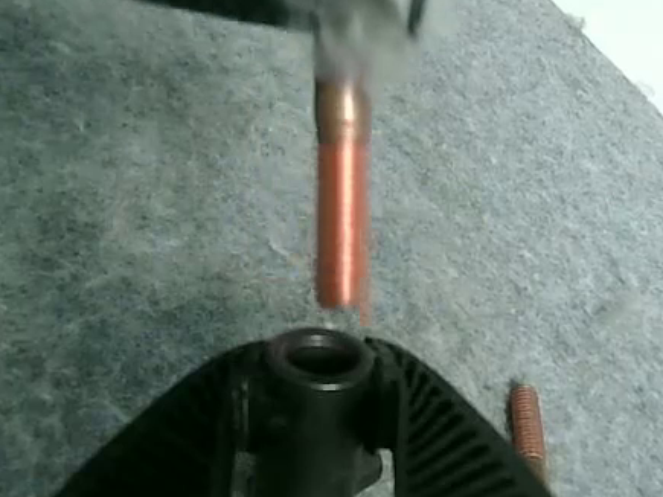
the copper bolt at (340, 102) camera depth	10.1 cm
